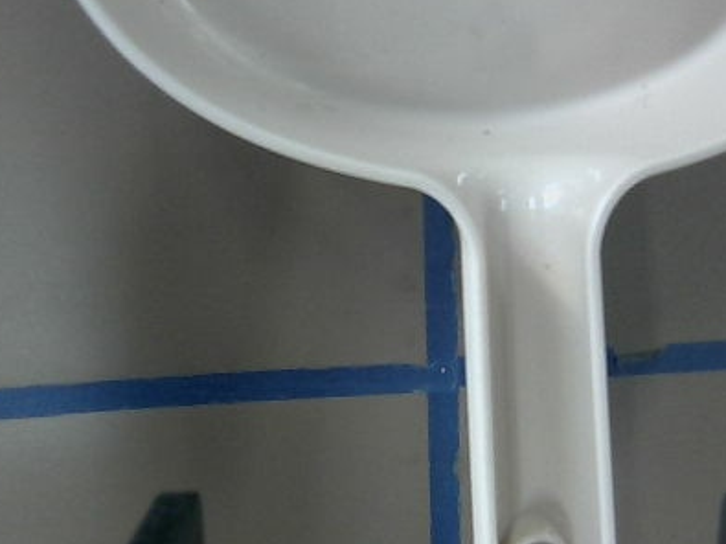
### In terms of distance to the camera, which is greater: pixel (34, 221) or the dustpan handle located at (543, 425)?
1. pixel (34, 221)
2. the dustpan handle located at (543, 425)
1.

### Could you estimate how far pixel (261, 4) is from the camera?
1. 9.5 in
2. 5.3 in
1.

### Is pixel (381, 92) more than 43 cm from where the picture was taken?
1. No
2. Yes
1.

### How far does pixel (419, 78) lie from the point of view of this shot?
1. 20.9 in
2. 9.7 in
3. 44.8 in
2.

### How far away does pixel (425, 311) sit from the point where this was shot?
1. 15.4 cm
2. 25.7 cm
2.

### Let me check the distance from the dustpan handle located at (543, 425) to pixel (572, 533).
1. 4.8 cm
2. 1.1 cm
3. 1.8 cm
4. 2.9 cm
4.

